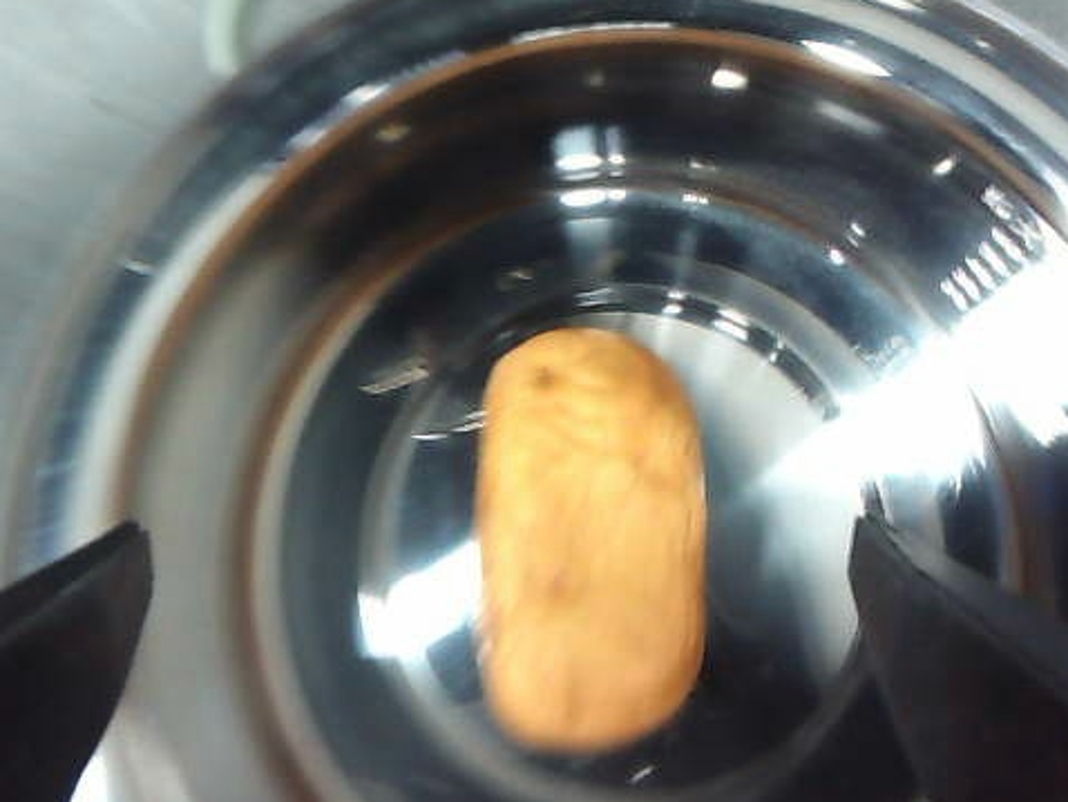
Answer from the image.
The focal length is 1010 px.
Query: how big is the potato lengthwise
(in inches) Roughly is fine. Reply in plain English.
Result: The longest measurement of the potato is around 3 in.
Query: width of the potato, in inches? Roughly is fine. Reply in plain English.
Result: A grasp on the potato requires a jaw opening of about 2 in.
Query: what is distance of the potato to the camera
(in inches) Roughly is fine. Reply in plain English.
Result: From the lens, the potato is about 8 in away.
